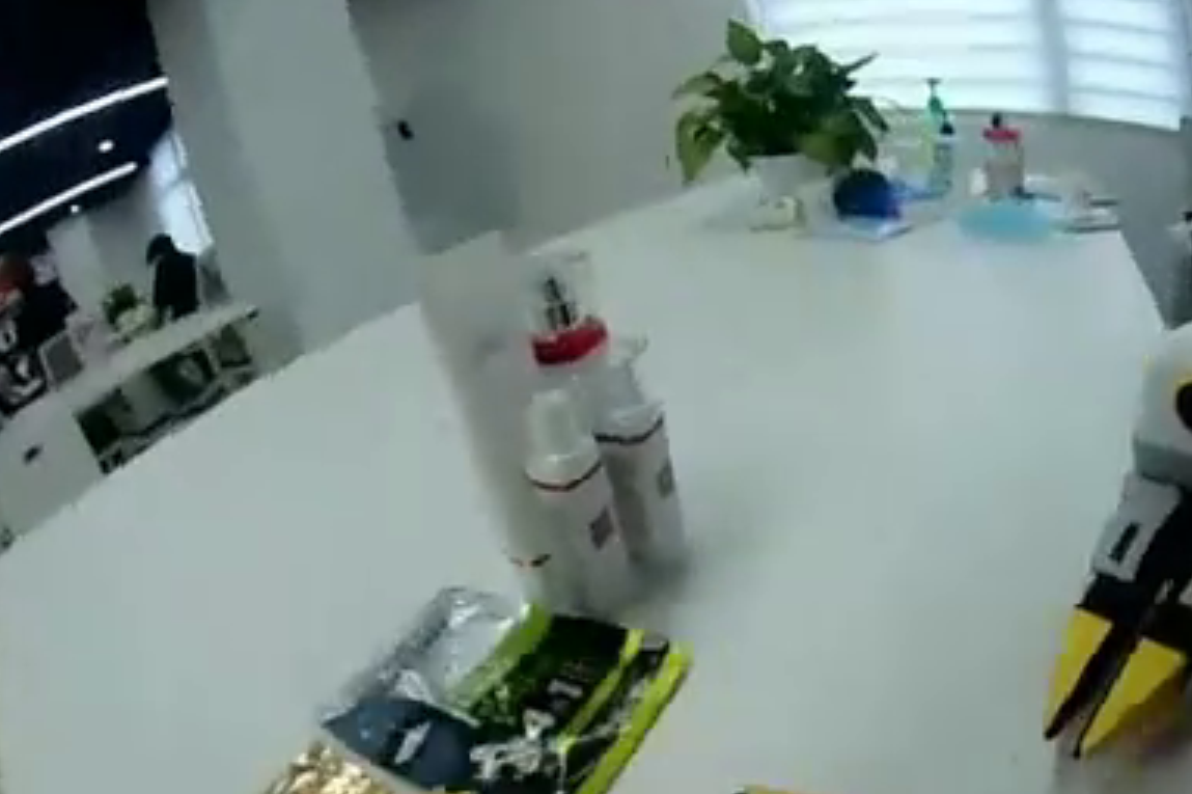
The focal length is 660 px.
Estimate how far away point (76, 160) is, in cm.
328.6
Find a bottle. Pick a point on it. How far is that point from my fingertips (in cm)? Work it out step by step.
Where the fingertips would meet: pixel (583, 752), depth ≈ 12.4 cm
Bottle: pixel (564, 468), depth ≈ 29.4 cm
Ahead = object depth - fingertip depth = 29.4 - 12.4 = 17.0 cm
Right of the fingertips ≈ -1.2 cm
Down from the fingertips ≈ -6.3 cm
Distance = sqrt(ahead^2 + right^2 + down^2) = sqrt(17.0^2 + (-1.2)^2 + (-6.3)^2) = 18.2 cm
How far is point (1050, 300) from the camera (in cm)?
58.1
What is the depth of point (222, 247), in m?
2.505
